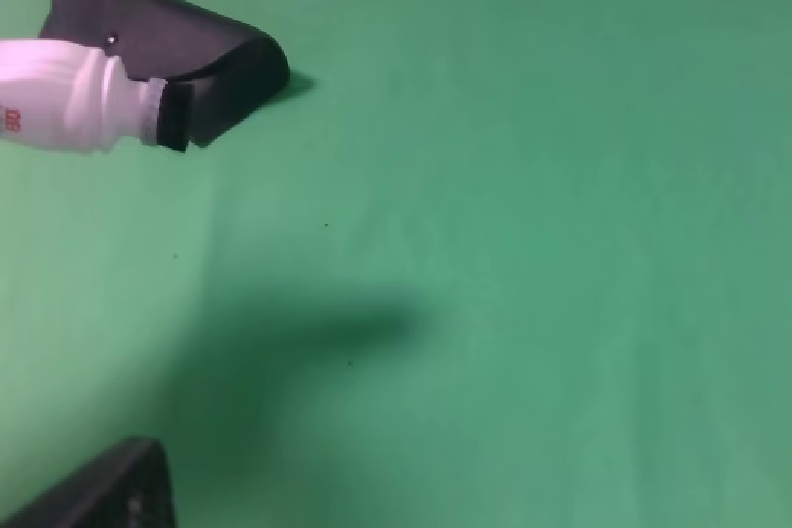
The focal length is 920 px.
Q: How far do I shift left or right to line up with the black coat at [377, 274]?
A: I can't see the black coat here.
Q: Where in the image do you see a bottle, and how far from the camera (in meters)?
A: [61, 115], 0.33 meters
